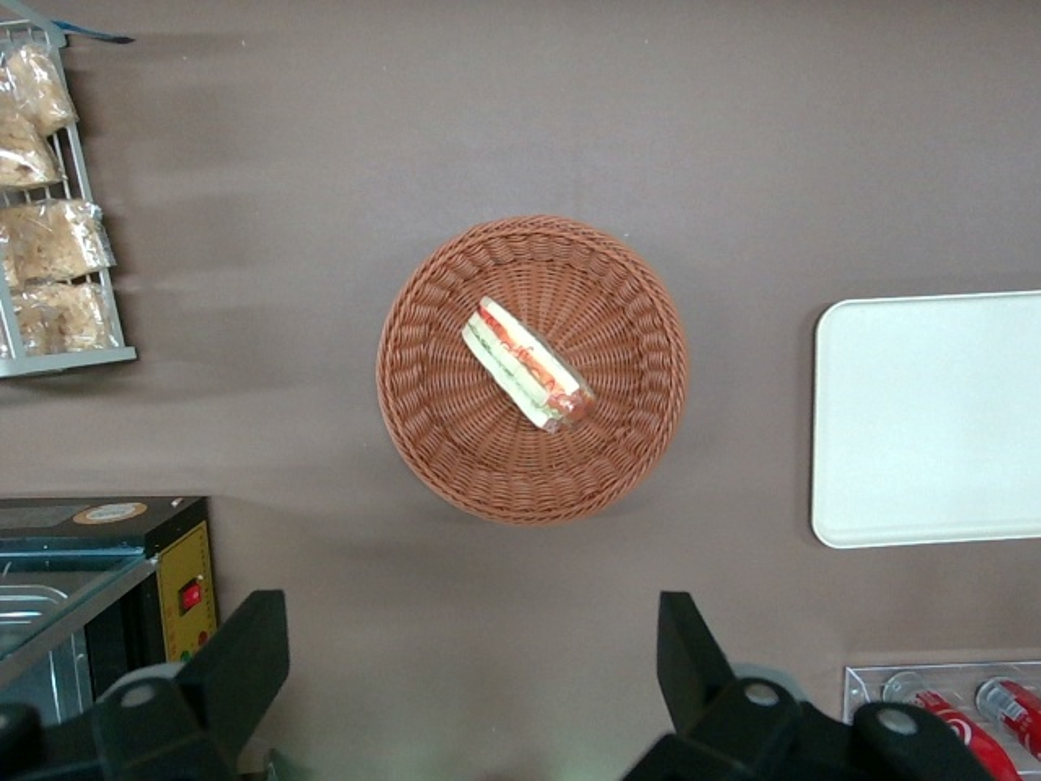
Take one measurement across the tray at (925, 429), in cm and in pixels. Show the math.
True span ~ 25.5 cm
Endpoints: (925, 296), (925, 544)
Span in the image = 544 - 296 = 248 px
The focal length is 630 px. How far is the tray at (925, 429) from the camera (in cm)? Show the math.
Distance from the camera = focal length * true span / span in the image = 630 * 25.5 / 248 = 64.8 cm
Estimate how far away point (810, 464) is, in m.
0.641
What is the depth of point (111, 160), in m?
0.578
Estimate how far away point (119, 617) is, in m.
0.514
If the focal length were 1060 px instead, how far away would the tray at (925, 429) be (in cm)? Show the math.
Distance from the camera = focal length * true span / span in the image = 1060 * 25.5 / 248 = 109.0 cm
